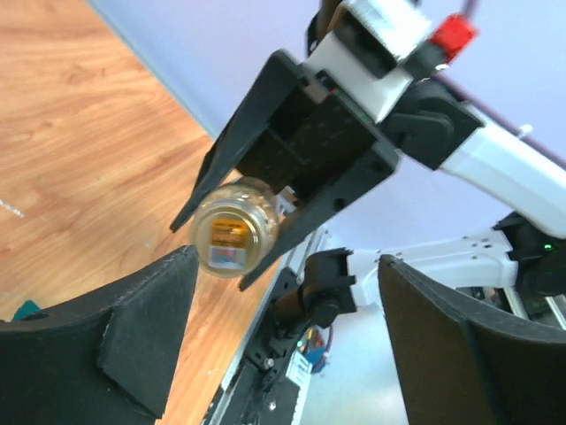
Identify whichever of the spot at pixel (514, 223) and the spot at pixel (115, 284) lies farther from the camera.
A. the spot at pixel (514, 223) B. the spot at pixel (115, 284)
A
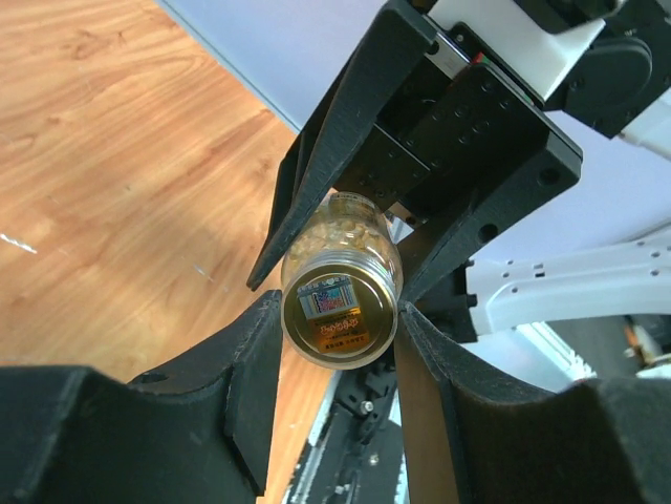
Identify whichever of the spot at pixel (460, 355) and the spot at pixel (383, 311) lies farther from the camera.
A. the spot at pixel (383, 311) B. the spot at pixel (460, 355)
A
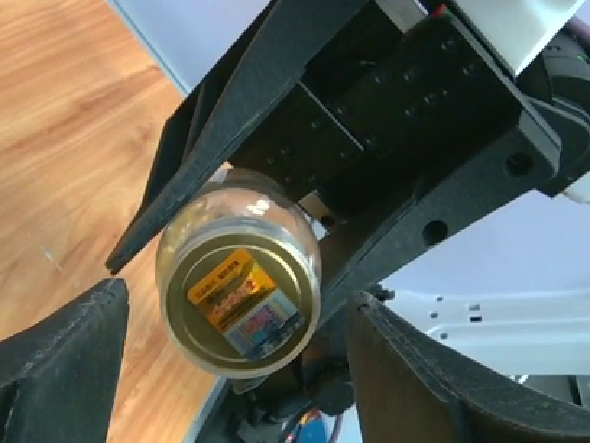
Identify whichever of the spot at pixel (515, 223) and the spot at pixel (527, 36) lies farther from the camera.
A. the spot at pixel (527, 36) B. the spot at pixel (515, 223)
B
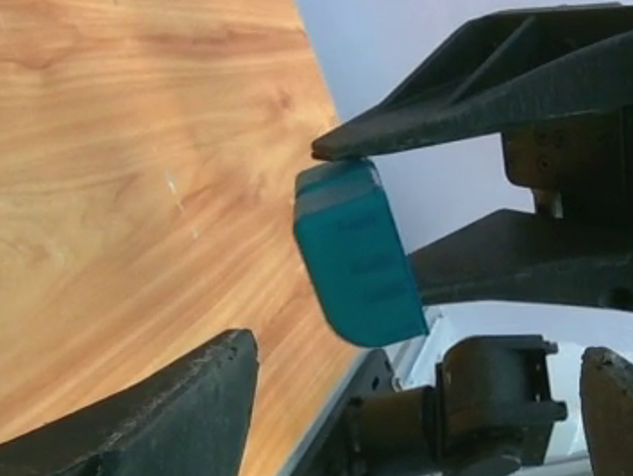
Identify whichever of the spot at pixel (555, 163) and the spot at pixel (440, 451) lies farther from the camera.
A. the spot at pixel (440, 451) B. the spot at pixel (555, 163)
A
